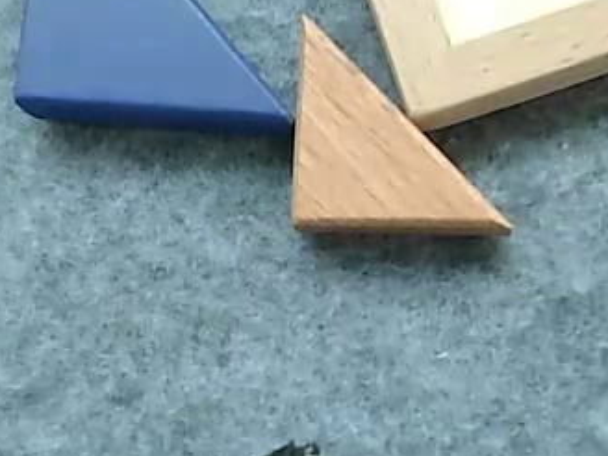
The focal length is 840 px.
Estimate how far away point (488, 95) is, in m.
0.13
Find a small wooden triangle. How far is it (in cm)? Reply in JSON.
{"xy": [369, 173], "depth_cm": 13.0}
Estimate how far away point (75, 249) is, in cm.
14.5
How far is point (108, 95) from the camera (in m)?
0.14
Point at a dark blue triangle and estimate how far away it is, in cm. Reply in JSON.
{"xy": [121, 50], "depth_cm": 13.7}
